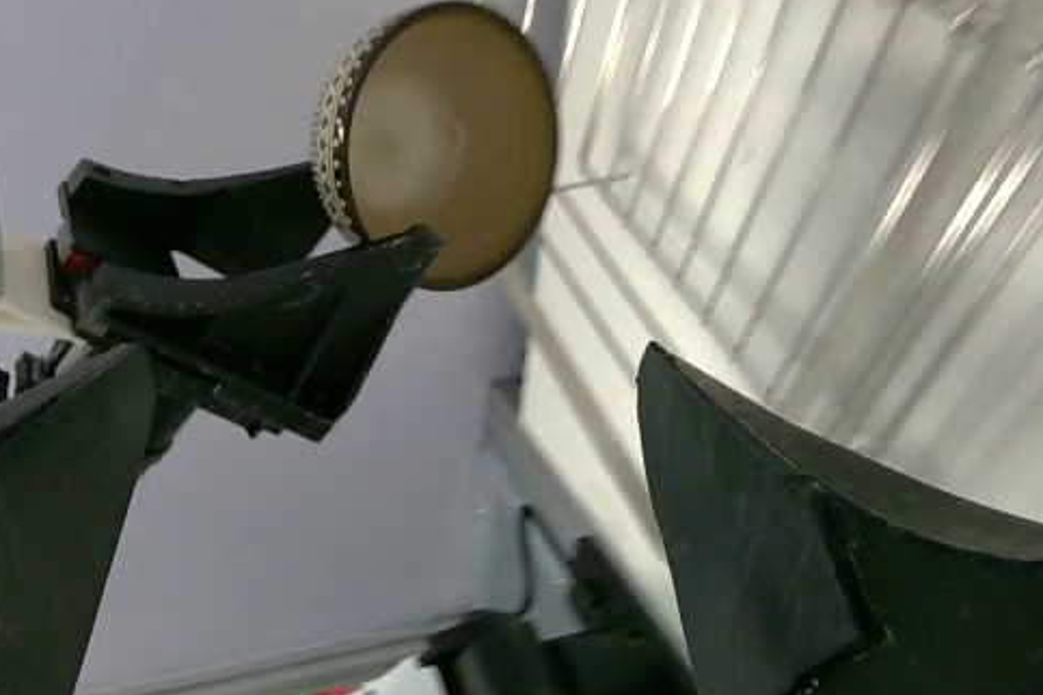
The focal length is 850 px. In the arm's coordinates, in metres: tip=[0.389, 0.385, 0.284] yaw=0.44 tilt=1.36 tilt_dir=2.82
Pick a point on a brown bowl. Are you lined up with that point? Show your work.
Brown bowl: pixel (435, 128)
Going straight down, the gripper lands: right of the picture
Offset right in the picture ≈ -0.183 m
Offset up in the picture ≈ 0.048 m
Picture right, in the arm's axes = (cos(yaw), sin(yaw)) = (cos(0.44), sin(0.44)) = (0.905, 0.426)
Picture up, in the arm's axes = (-sin(yaw), cos(yaw)) = (-0.426, 0.905)
Move = offset right × picture right + offset up × picture up = -0.183 × (0.905, 0.426) + 0.048 × (-0.426, 0.905) = (-0.186, -0.035) m
Target = tip + move = (0.389, 0.385) + (-0.186, -0.035) = (0.203, 0.350) m
Distance to move = √((-0.186)² + (-0.035)²) = 0.189 m
Lined up (within 0.02 m)? 0.189 ≥ 0.02, so no
